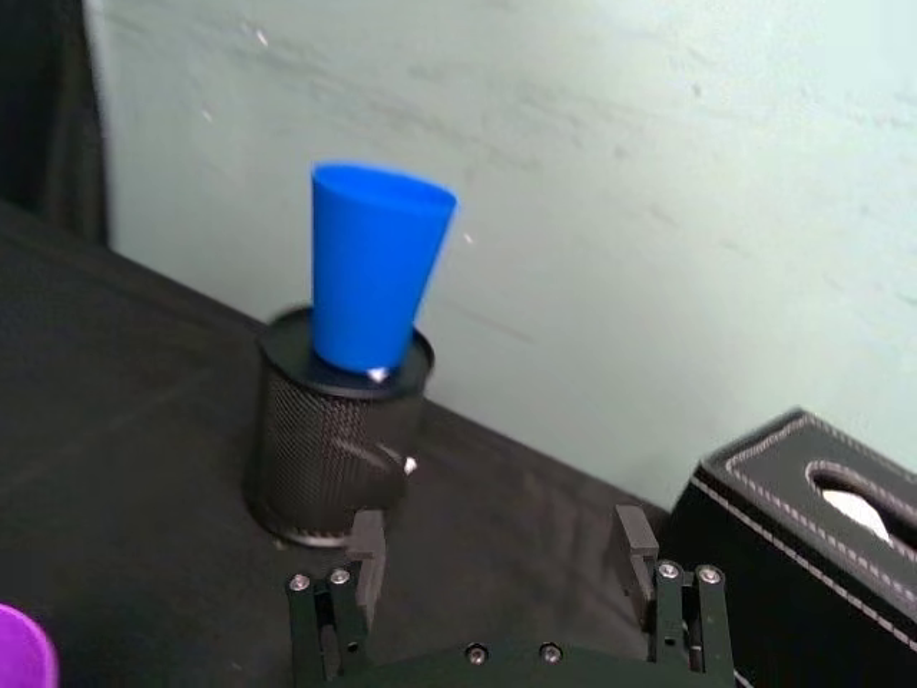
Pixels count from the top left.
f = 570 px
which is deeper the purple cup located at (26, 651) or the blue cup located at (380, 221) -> the blue cup
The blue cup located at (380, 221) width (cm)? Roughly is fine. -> 5 centimeters
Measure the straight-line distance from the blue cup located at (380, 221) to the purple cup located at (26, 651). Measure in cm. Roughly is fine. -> 17 centimeters
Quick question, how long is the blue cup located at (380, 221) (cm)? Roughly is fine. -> 9 centimeters
